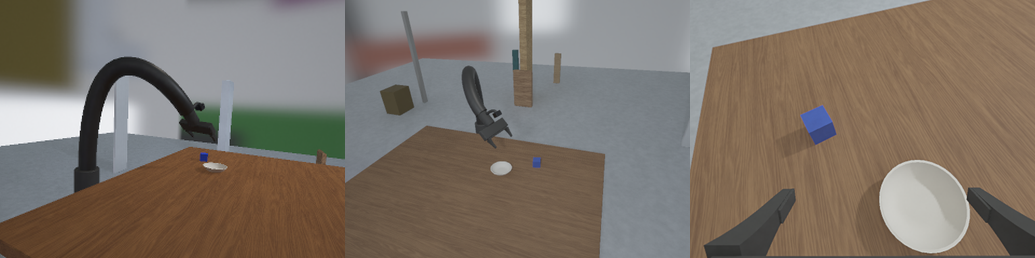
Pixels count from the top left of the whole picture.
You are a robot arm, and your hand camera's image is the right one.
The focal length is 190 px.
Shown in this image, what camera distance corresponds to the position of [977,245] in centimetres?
21.6

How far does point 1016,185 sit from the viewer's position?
249 millimetres

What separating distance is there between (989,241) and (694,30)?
8.139ft

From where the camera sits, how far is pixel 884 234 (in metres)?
0.226

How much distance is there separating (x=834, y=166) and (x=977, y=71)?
0.321m

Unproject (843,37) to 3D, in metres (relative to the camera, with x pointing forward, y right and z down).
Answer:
(0.444, -0.044, -0.216)

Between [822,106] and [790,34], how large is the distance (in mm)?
285

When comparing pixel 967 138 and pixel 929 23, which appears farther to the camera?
pixel 929 23

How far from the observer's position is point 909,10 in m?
0.493

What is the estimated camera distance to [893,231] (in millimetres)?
206

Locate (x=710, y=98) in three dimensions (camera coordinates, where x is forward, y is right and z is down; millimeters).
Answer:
(359, -288, -58)

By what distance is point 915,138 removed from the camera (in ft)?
0.962

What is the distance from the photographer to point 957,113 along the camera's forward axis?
1.031 feet

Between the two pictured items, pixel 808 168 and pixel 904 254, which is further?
pixel 808 168

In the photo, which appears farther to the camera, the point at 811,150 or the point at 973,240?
the point at 811,150

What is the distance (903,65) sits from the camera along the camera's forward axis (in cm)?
38.2

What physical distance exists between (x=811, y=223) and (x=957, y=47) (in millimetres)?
430
